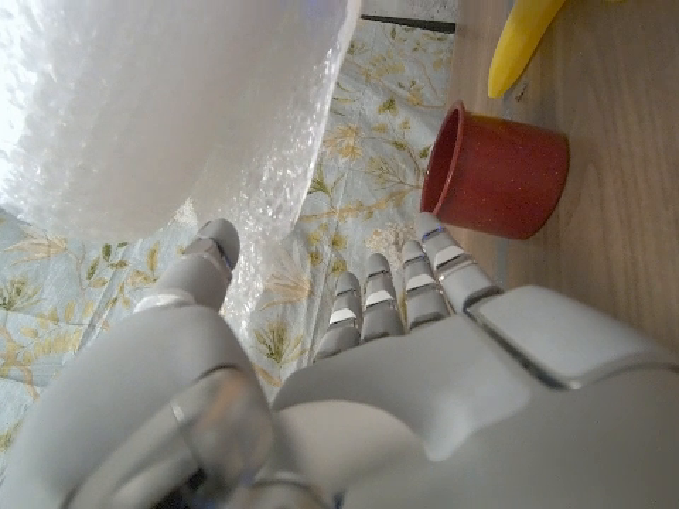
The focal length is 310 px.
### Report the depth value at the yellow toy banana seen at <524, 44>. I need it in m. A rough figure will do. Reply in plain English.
Measured from the camera, the yellow toy banana seen at <524, 44> is 0.31 metres away.

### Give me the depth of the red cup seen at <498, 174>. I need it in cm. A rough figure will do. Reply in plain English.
The red cup seen at <498, 174> appears at a camera distance of 22 centimetres.

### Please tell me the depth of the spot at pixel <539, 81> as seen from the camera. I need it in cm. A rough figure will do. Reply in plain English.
Relative to the camera, the spot at pixel <539, 81> sits at a depth of 29 centimetres.

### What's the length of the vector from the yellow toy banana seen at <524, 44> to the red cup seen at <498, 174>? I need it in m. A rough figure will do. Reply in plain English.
The straight-line distance between the yellow toy banana seen at <524, 44> and the red cup seen at <498, 174> is 0.17 metres.

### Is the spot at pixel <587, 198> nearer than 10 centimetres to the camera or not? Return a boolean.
false

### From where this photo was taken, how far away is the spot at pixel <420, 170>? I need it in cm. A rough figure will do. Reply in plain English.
The estimated depth of the spot at pixel <420, 170> from the camera is 63 centimetres.

